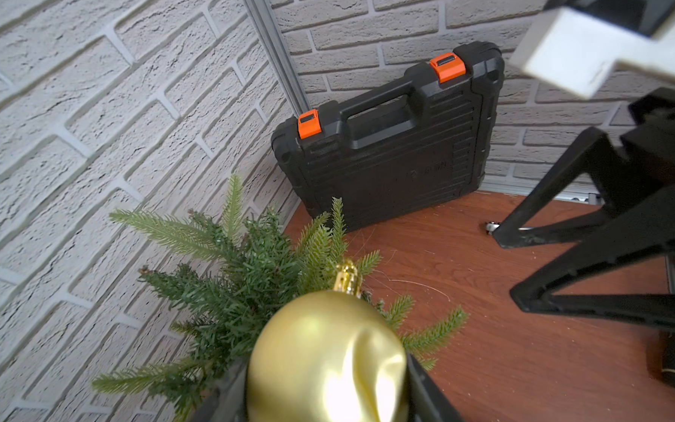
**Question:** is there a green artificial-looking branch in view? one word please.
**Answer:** yes

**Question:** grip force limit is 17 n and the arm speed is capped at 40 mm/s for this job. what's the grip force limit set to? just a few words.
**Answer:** it's 17 n

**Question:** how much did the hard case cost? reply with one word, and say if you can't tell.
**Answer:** unknown

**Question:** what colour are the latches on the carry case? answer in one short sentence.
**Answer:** the latches are bright orange.

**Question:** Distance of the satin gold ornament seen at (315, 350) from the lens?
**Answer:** ~7.3 cm

